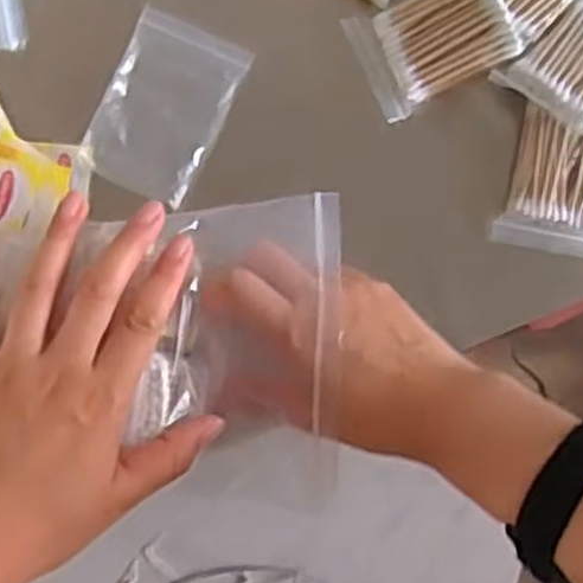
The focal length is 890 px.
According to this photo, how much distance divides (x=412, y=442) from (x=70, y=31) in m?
0.297

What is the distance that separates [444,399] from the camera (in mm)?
417

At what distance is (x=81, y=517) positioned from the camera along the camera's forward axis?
401 millimetres

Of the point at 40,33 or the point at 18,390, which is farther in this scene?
the point at 40,33

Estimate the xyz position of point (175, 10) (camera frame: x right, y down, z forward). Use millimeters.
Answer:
(-66, -163, 518)

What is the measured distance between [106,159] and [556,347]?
16.87 inches

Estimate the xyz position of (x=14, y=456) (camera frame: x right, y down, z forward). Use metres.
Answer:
(-0.114, 0.069, 0.391)

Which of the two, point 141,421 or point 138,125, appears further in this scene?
point 138,125

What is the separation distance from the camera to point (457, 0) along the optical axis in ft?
1.612

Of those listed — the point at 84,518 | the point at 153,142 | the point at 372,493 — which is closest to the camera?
the point at 84,518

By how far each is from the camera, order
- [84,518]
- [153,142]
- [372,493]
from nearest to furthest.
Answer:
[84,518], [153,142], [372,493]

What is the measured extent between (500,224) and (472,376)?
5.09 inches

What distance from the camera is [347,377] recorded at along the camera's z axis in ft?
1.420

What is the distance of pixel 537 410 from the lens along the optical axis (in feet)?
1.305

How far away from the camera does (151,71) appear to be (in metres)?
0.508

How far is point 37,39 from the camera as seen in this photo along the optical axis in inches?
20.13

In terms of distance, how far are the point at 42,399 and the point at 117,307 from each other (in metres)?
0.052

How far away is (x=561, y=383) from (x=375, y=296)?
12.06 inches

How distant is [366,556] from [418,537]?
0.059 metres

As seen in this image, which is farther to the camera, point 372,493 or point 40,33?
point 372,493

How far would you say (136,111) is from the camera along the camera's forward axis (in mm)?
506

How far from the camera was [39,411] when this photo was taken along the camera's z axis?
0.402m

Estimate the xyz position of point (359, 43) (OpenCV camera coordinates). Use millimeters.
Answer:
(40, -144, 512)
